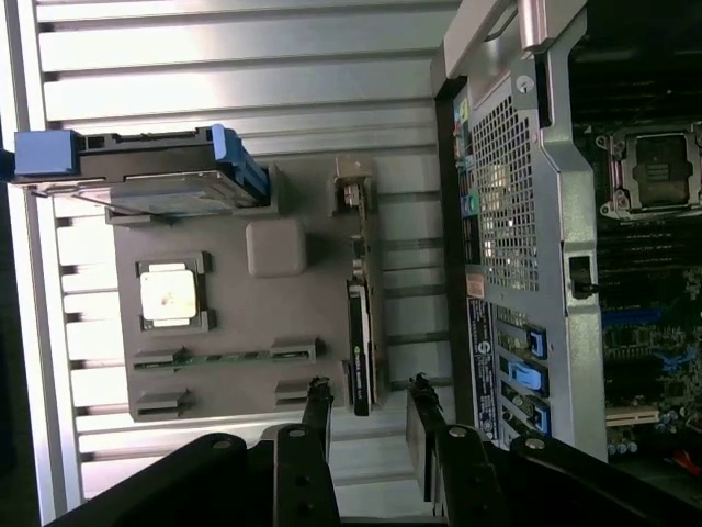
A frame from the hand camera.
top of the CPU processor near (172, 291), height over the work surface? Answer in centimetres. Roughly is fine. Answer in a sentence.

Measured up from the work surface, the highest point of the CPU processor near (172, 291) is at 2 centimetres.

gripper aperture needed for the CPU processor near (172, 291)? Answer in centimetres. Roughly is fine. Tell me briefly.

In reality, the CPU processor near (172, 291) is 5 centimetres wide.

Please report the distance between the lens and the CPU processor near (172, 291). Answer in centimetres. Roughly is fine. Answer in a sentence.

The estimated depth of the CPU processor near (172, 291) from the camera is 34 centimetres.

